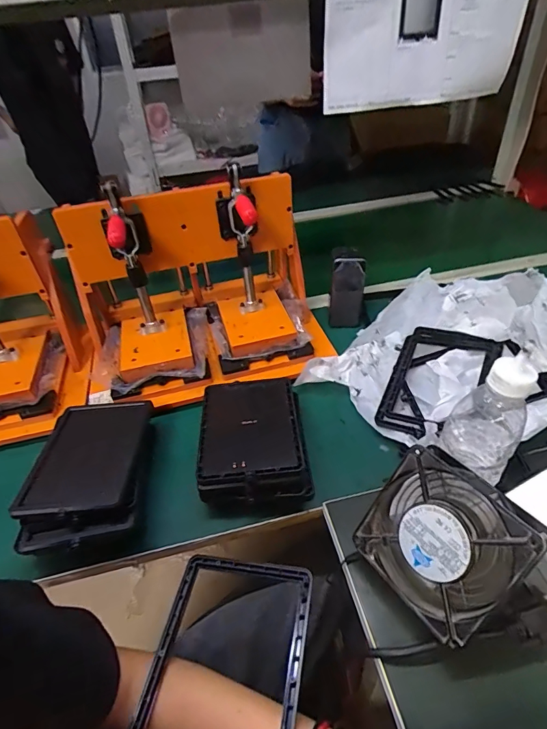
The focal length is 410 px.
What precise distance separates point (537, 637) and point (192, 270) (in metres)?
0.588

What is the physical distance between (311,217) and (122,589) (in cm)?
117.9

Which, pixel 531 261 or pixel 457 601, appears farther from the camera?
pixel 531 261

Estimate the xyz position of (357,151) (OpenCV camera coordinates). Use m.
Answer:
(0.304, -0.766, 1.466)

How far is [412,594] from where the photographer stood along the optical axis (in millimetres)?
357

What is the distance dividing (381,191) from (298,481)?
131.9cm

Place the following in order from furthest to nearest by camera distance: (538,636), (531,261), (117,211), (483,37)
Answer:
1. (531,261)
2. (483,37)
3. (117,211)
4. (538,636)

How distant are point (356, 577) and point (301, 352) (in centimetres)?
32.6

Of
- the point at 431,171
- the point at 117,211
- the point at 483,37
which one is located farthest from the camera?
the point at 431,171

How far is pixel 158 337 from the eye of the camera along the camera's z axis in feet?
2.073

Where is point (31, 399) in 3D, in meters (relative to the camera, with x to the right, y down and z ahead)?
(-0.336, 0.049, 0.565)

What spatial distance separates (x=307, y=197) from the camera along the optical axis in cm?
140.5

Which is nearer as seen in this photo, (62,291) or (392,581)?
(392,581)

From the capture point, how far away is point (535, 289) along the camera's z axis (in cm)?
52.0

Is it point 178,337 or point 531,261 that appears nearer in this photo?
point 178,337

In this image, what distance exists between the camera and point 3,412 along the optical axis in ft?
1.828

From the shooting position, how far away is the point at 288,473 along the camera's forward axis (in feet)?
1.453

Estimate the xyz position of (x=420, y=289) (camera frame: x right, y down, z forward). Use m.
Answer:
(0.256, -0.130, 0.708)

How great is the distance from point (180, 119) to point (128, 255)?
234.6 cm

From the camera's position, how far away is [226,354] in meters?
0.619

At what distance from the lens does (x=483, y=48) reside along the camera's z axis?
0.590 meters

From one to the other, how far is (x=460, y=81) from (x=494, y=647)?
28.58 inches

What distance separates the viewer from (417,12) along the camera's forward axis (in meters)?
0.551
